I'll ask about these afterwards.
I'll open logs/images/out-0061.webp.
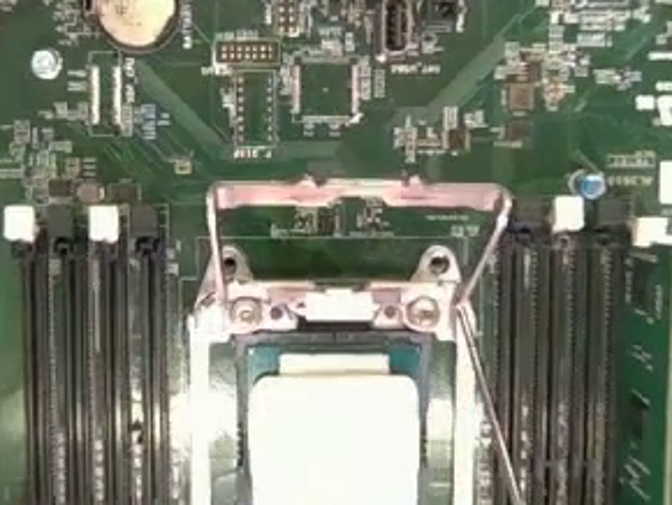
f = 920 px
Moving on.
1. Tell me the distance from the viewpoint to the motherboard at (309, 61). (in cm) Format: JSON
{"estimate_cm": 23.9}
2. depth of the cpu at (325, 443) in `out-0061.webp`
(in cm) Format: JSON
{"estimate_cm": 24.2}
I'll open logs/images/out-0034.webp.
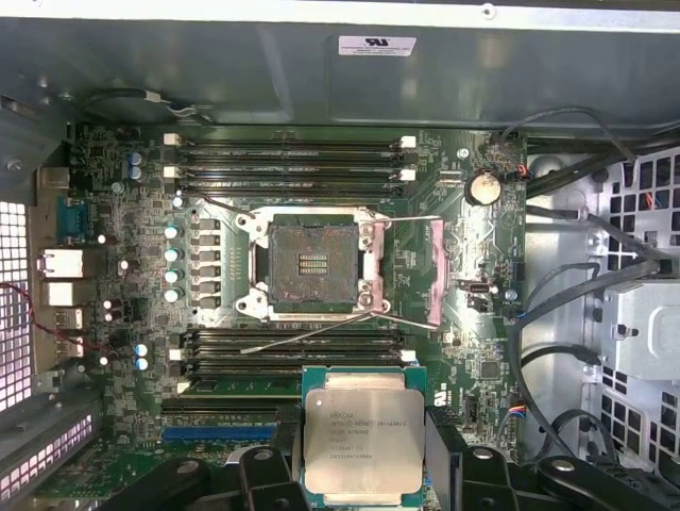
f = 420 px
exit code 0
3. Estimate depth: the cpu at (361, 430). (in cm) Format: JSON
{"estimate_cm": 14.6}
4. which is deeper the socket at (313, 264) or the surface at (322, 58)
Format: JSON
{"estimate": "socket at (313, 264)"}
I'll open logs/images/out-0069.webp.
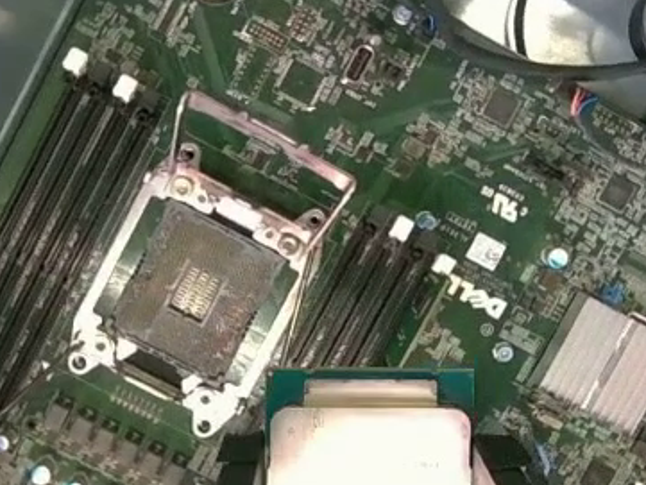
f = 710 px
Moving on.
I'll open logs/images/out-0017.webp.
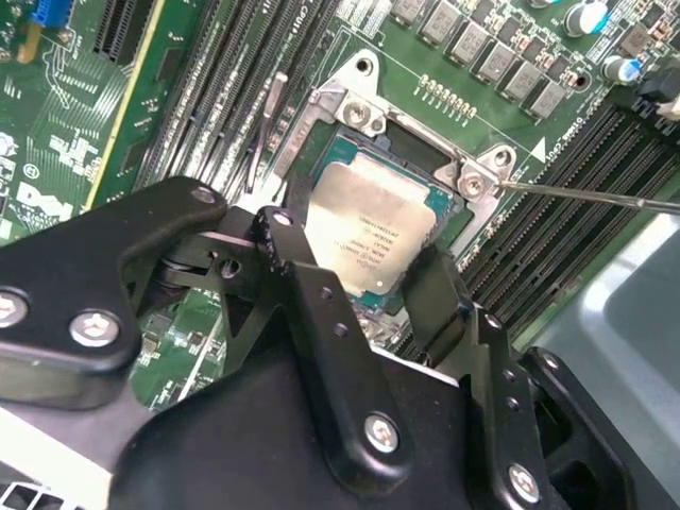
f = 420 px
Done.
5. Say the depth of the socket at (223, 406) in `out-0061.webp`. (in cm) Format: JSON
{"estimate_cm": 24.6}
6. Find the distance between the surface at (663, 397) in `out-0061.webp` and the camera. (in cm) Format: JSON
{"estimate_cm": 22.4}
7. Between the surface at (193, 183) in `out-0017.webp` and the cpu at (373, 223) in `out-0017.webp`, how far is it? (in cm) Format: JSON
{"estimate_cm": 6.2}
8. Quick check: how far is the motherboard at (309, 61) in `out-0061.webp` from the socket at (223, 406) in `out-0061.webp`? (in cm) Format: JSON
{"estimate_cm": 9.4}
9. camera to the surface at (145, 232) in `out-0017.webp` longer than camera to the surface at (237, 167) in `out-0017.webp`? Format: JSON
{"estimate": false}
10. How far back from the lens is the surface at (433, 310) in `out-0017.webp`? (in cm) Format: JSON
{"estimate_cm": 13.0}
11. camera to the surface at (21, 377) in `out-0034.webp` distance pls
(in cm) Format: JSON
{"estimate_cm": 23.5}
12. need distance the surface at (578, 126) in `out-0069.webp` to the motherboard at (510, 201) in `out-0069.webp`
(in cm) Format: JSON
{"estimate_cm": 4.0}
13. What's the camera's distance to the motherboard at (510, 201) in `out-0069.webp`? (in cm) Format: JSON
{"estimate_cm": 28.4}
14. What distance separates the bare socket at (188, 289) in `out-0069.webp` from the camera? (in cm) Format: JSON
{"estimate_cm": 28.2}
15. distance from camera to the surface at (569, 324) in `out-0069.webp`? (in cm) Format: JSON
{"estimate_cm": 28.3}
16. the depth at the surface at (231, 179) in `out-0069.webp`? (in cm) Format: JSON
{"estimate_cm": 28.0}
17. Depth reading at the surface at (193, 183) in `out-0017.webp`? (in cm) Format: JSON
{"estimate_cm": 10.6}
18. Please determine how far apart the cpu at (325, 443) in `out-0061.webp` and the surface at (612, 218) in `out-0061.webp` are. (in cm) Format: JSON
{"estimate_cm": 9.3}
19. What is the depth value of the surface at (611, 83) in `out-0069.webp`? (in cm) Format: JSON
{"estimate_cm": 28.8}
